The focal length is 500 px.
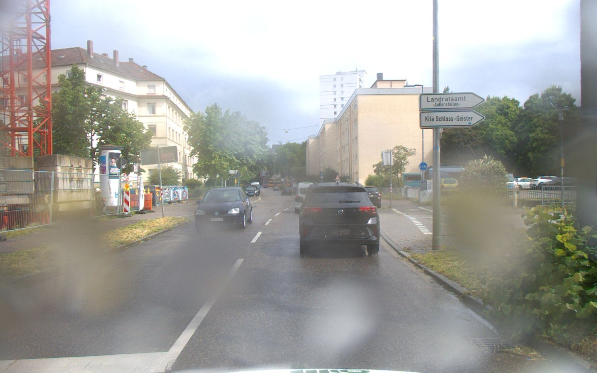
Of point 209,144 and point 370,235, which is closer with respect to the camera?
point 370,235

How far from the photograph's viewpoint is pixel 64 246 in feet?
40.9

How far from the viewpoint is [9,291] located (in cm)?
798

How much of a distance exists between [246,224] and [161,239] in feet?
11.8

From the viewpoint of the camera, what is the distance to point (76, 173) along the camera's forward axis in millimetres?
24432

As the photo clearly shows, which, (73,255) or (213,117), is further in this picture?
(213,117)

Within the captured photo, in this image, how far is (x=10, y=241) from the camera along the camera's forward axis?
14.2 m

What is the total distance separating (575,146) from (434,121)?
7136 cm

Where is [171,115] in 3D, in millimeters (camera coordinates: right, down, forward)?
(-20215, -10030, 77165)

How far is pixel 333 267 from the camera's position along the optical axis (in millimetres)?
9904

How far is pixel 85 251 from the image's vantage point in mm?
11410

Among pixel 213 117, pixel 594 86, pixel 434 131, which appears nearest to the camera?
pixel 594 86

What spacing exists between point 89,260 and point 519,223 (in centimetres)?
927

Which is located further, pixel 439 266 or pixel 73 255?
pixel 73 255

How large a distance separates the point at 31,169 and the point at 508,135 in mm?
19735

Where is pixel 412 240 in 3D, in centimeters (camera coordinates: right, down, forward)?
(274, 137, 1266)

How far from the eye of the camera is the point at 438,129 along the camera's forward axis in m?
11.4

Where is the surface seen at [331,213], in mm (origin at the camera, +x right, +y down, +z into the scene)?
(571, 567, 10114)

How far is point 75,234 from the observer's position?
1612cm

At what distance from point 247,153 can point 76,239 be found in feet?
156

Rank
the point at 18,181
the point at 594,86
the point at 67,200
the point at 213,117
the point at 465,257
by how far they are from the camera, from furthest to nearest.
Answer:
the point at 213,117, the point at 67,200, the point at 18,181, the point at 465,257, the point at 594,86

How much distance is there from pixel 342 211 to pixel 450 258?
227 cm

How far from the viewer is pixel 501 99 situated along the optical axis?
10.8m
